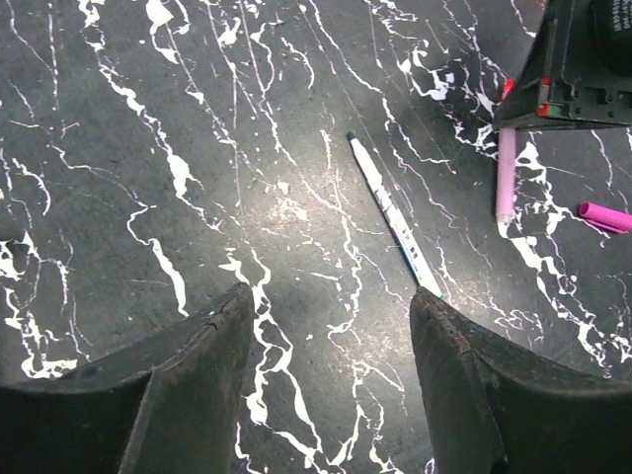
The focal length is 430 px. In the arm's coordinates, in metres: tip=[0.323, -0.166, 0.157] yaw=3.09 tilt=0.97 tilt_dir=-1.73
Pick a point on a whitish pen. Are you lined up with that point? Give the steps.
Whitish pen: at (395, 219)
Going straight down, the gripper lands at: (301, 285)
Offset right in the image: about 0.062 m
Offset up in the image: about 0.043 m
Image right, in the arm's axes = (cos(yaw), sin(yaw)) = (cos(3.09), sin(3.09)) = (-0.999, 0.052)
Image up, in the arm's axes = (-sin(yaw), cos(yaw)) = (-0.052, -0.999)
Move = offset right * image right + offset up * image up = 0.062 * (-0.999, 0.052) + 0.043 * (-0.052, -0.999) = (-0.064, -0.040) m
Goal = tip + move = (0.323, -0.166) + (-0.064, -0.040) = (0.259, -0.206) m
Distance to move = sqrt((-0.064)^2 + (-0.040)^2) = 0.075 m
Lined up (within 0.02 m)? 0.075 >= 0.02, so no
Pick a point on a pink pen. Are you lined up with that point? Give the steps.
Pink pen: at (506, 168)
Going straight down, the gripper lands at: (301, 285)
Offset right in the image: about 0.145 m
Offset up in the image: about 0.082 m
Image right, in the arm's axes = (cos(yaw), sin(yaw)) = (cos(3.09), sin(3.09)) = (-0.999, 0.052)
Image up, in the arm's axes = (-sin(yaw), cos(yaw)) = (-0.052, -0.999)
Move = offset right * image right + offset up * image up = 0.145 * (-0.999, 0.052) + 0.082 * (-0.052, -0.999) = (-0.149, -0.074) m
Goal = tip + move = (0.323, -0.166) + (-0.149, -0.074) = (0.174, -0.240) m
Distance to move = sqrt((-0.149)^2 + (-0.074)^2) = 0.166 m
Lined up (within 0.02 m)? 0.166 >= 0.02, so no
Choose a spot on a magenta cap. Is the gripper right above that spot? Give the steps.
Magenta cap: at (610, 219)
Going straight down, the gripper lands at: (301, 285)
Offset right in the image: about 0.225 m
Offset up in the image: about 0.047 m
Image right, in the arm's axes = (cos(yaw), sin(yaw)) = (cos(3.09), sin(3.09)) = (-0.999, 0.052)
Image up, in the arm's axes = (-sin(yaw), cos(yaw)) = (-0.052, -0.999)
Move = offset right * image right + offset up * image up = 0.225 * (-0.999, 0.052) + 0.047 * (-0.052, -0.999) = (-0.227, -0.035) m
Goal = tip + move = (0.323, -0.166) + (-0.227, -0.035) = (0.096, -0.201) m
Distance to move = sqrt((-0.227)^2 + (-0.035)^2) = 0.230 m
Lined up (within 0.02 m)? 0.230 >= 0.02, so no
